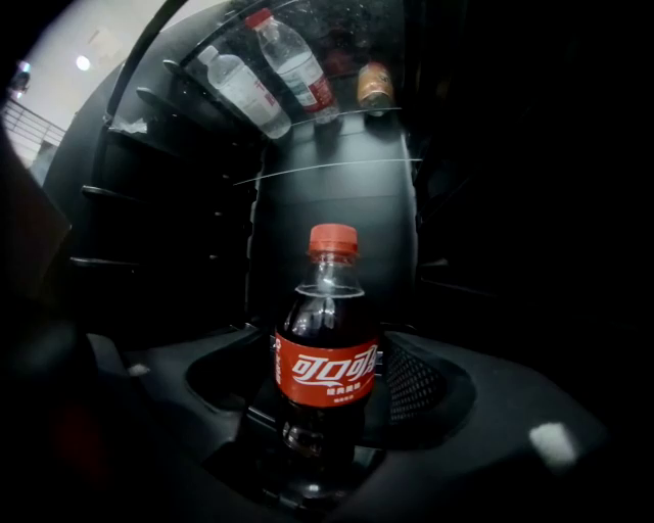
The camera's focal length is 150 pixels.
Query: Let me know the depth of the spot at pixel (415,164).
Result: Approximately 181 mm.
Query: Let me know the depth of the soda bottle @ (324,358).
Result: Approximately 59 mm.
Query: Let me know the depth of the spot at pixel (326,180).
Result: Approximately 244 mm.
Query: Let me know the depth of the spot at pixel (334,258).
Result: Approximately 89 mm.
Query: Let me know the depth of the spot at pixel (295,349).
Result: Approximately 62 mm.
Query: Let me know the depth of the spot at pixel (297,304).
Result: Approximately 74 mm.
